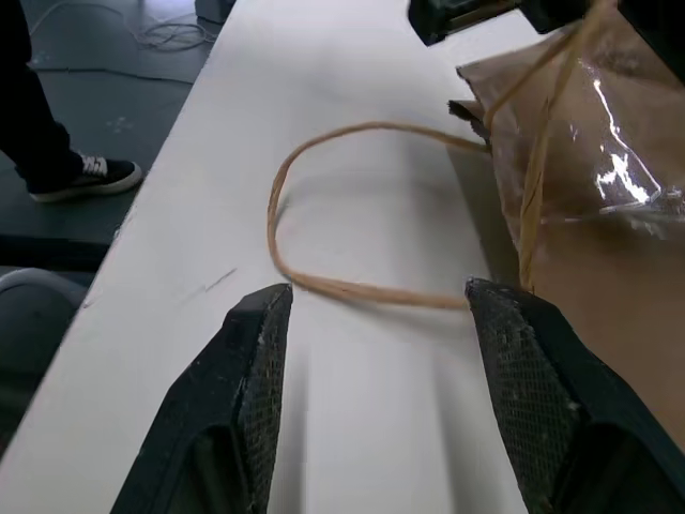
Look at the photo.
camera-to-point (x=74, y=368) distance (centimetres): 14.2
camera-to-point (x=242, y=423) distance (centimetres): 6.3
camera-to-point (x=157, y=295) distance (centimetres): 16.2
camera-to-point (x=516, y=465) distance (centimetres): 7.6
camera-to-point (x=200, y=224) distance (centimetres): 18.5
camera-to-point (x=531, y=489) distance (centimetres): 7.1
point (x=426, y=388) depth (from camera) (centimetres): 15.1
